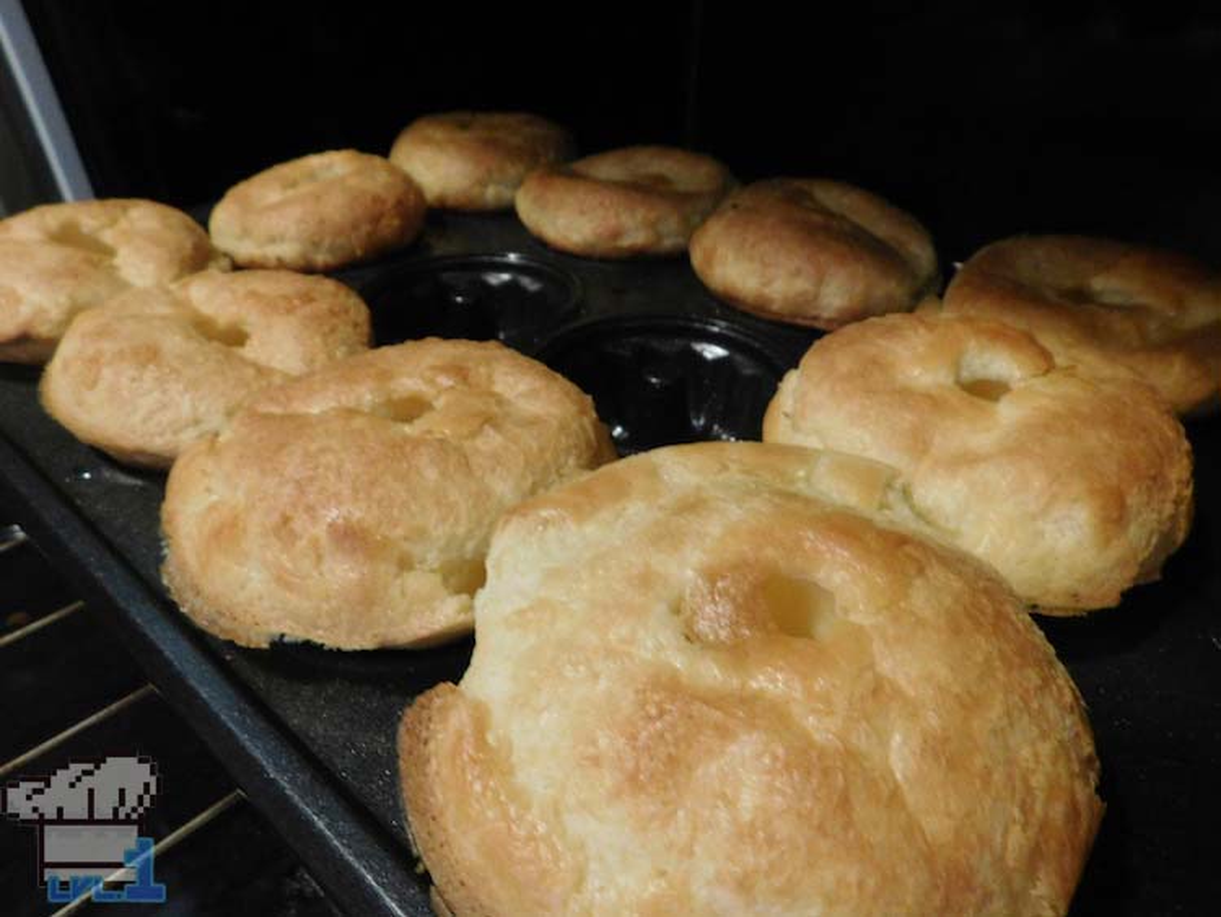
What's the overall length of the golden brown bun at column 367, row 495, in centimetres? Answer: roughly 8 cm
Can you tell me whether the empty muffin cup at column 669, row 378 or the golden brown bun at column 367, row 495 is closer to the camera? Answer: the golden brown bun
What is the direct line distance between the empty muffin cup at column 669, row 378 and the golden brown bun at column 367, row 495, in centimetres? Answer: roughly 13 cm
